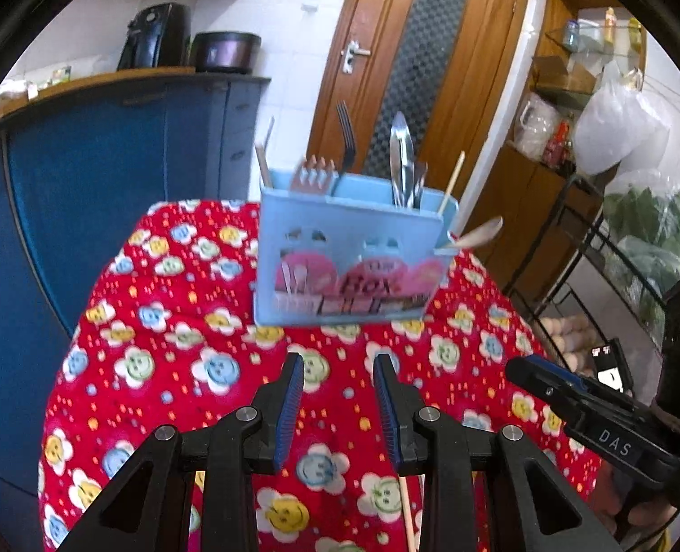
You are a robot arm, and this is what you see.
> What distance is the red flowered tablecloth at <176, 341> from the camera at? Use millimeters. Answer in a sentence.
The distance between the lens and the red flowered tablecloth at <176, 341> is 212 millimeters.
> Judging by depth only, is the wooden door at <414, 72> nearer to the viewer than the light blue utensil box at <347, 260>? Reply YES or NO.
NO.
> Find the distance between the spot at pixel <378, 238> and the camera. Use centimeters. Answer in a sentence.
In this image, the depth of the spot at pixel <378, 238> is roughly 21 centimeters.
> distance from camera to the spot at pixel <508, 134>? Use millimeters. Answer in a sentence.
From the viewpoint of this photo, the spot at pixel <508, 134> is 1044 millimeters away.
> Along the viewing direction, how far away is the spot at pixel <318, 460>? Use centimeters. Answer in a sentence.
From where the picture was taken, the spot at pixel <318, 460> is about 17 centimeters away.
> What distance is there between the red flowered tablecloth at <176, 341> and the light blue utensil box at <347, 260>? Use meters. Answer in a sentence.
The actual distance between the red flowered tablecloth at <176, 341> and the light blue utensil box at <347, 260> is close to 0.17 meters.
